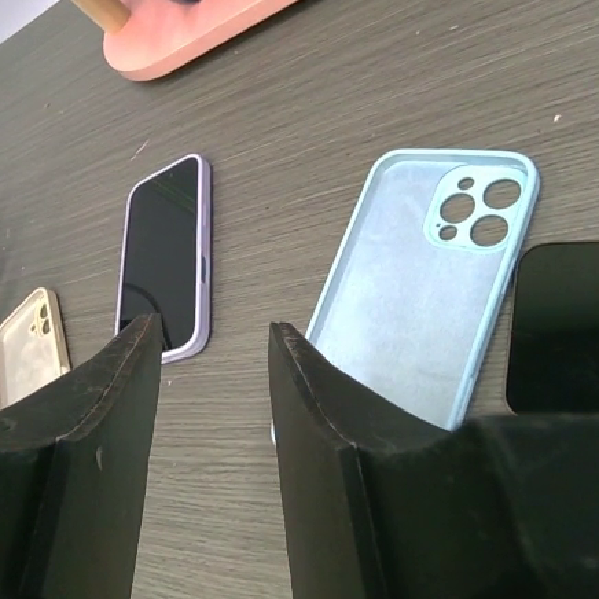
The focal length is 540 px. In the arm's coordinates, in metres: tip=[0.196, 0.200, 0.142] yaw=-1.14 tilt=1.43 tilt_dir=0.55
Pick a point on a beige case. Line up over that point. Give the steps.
Beige case: pixel (32, 357)
Where the gripper would land: (400, 428)
Offset right in the picture ~ -0.289 m
Offset up in the picture ~ 0.095 m
Picture right, in the arm's axes = (cos(yaw), sin(yaw)) = (cos(-1.14), sin(-1.14)) = (0.418, -0.909)
Picture up, in the arm's axes = (-sin(yaw), cos(yaw)) = (0.909, 0.418)
Move = offset right * picture right + offset up * picture up = -0.289 * (0.418, -0.909) + 0.095 * (0.909, 0.418) = (-0.034, 0.302) m
New position = tip + move = (0.196, 0.200) + (-0.034, 0.302) = (0.162, 0.502) m
Length of the move = sqrt((-0.034)**2 + 0.302**2) = 0.304 m
Lined up before the move (within 0.02 m)? 0.304 >= 0.02, so no
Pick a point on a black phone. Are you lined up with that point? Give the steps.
Black phone: pixel (584, 340)
Where the gripper would land: (400, 428)
Offset right in the picture ~ 0.079 m
Offset up in the picture ~ 0.020 m
Picture right, in the arm's axes = (cos(yaw), sin(yaw)) = (cos(-1.14), sin(-1.14)) = (0.418, -0.909)
Picture up, in the arm's axes = (-sin(yaw), cos(yaw)) = (0.909, 0.418)
Move = offset right * picture right + offset up * picture up = 0.079 * (0.418, -0.909) + 0.020 * (0.909, 0.418) = (0.051, -0.063) m
New position = tip + move = (0.196, 0.200) + (0.051, -0.063) = (0.247, 0.137) m
Length of the move = sqrt(0.051**2 + (-0.063)**2) = 0.081 m
Lined up (within 0.02 m)? 0.081 >= 0.02, so no
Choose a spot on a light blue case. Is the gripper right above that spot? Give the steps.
Light blue case: pixel (404, 316)
Where the gripper would land: (400, 428)
Offset right in the picture ~ 0.012 m
Offset up in the picture ~ 0.050 m
Picture right, in the arm's axes = (cos(yaw), sin(yaw)) = (cos(-1.14), sin(-1.14)) = (0.418, -0.909)
Picture up, in the arm's axes = (-sin(yaw), cos(yaw)) = (0.909, 0.418)
Move = offset right * picture right + offset up * picture up = 0.012 * (0.418, -0.909) + 0.050 * (0.909, 0.418) = (0.050, 0.010) m
New position = tip + move = (0.196, 0.200) + (0.050, 0.010) = (0.246, 0.210) m
Length of the move = sqrt(0.050**2 + 0.010**2) = 0.051 m
Lined up (within 0.02 m)? 0.051 >= 0.02, so no
